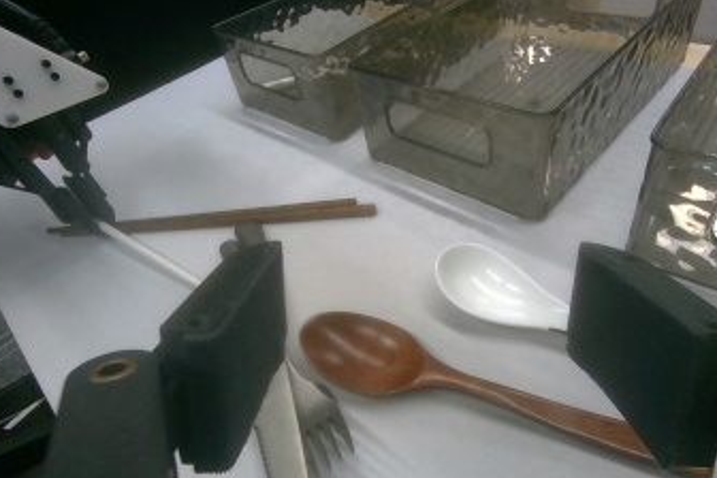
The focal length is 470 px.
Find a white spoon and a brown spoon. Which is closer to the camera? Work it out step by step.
White spoon: pixel (489, 289), depth ≈ 24.5 cm
Brown spoon: pixel (383, 357), depth ≈ 21.9 cm
Compare the depths: 21.9 < 24.5
Closer: brown spoon
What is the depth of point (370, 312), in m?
0.261
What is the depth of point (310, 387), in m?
0.226
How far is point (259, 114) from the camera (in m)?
0.456
